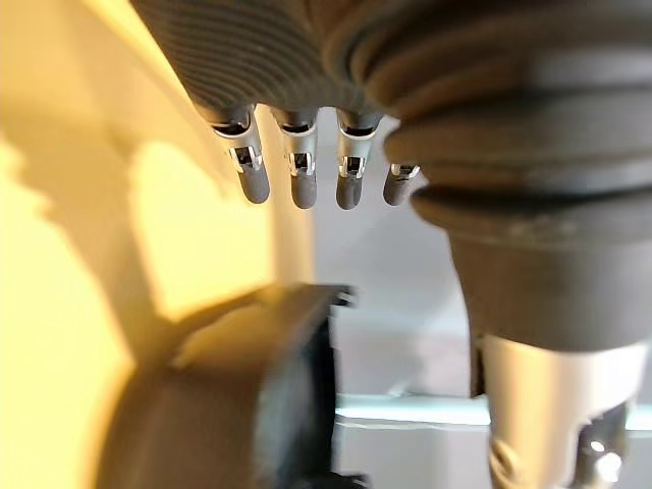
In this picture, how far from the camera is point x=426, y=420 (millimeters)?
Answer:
739 mm
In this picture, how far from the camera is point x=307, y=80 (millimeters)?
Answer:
78 mm
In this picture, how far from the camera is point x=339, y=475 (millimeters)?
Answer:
224 mm
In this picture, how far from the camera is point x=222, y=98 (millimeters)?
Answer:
91 mm
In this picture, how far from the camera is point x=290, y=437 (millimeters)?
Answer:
193 mm
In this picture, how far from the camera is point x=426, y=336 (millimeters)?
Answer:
729 mm
